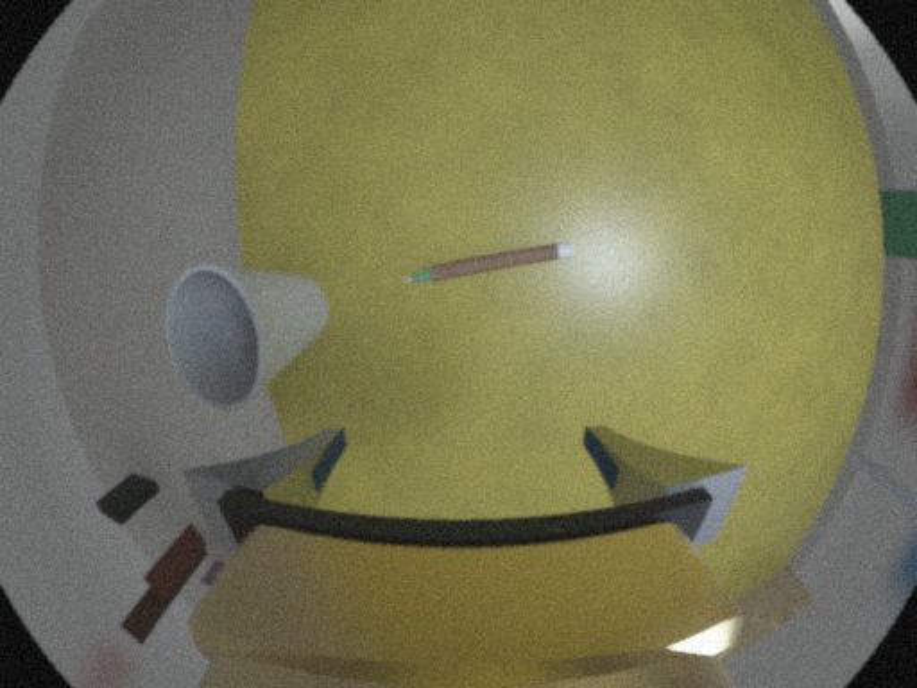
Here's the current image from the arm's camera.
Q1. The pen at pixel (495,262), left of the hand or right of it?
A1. The pen at pixel (495,262)? right.

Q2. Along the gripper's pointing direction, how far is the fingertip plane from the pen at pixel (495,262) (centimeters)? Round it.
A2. 10 cm forward.

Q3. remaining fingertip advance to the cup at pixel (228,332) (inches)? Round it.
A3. About 3 in, forward only.

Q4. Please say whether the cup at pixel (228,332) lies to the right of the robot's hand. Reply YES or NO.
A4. NO

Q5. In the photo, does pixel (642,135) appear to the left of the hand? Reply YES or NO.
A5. NO

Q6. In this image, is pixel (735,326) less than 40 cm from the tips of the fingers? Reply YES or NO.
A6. YES

